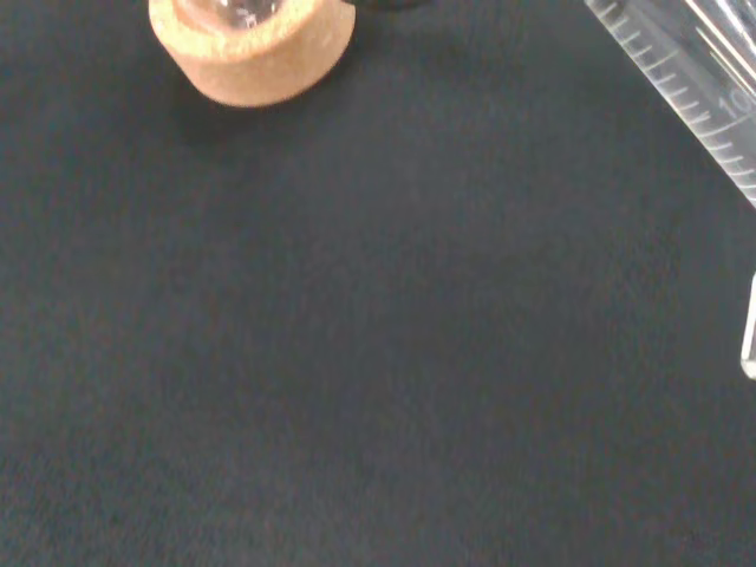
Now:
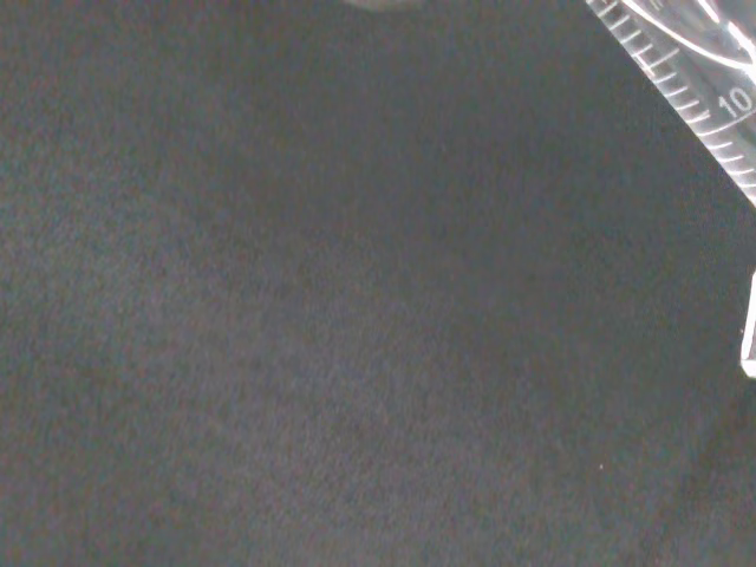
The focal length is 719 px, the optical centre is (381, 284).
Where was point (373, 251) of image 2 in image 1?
[354, 368]
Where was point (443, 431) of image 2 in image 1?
out of view
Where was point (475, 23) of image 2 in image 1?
[445, 152]
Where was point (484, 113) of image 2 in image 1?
[460, 227]
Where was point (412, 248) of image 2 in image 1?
[395, 362]
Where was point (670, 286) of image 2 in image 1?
[682, 380]
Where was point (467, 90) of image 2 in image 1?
[441, 209]
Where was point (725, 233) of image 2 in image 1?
[733, 317]
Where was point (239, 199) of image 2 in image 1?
[222, 329]
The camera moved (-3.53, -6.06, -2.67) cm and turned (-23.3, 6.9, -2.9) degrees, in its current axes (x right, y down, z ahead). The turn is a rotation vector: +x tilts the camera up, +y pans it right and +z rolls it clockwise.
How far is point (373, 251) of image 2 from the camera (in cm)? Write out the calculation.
In image 1: (354, 368)
Lens distortion: small
Without the rotation = (354, 368) rotated by (23.3, -6.9, 2.9) degrees = (266, 64)
Disparity in y = 64 - 251 = -187 px
Pixels from centre = 64 - 284 = -220 px
Depth = (focal length · move down - pixels from centre · move ahead) / disparity = (719 · (-6.06) - (-220) · (-2.67)) / (-187) = (-4357.14 - 587.4) / (-187) = -4944.54 / (-187) = 26.4 cm
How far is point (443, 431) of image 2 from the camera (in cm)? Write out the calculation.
In image 1: out of view, so can't triangulate
Estimated depth ≈ 26.4 cm
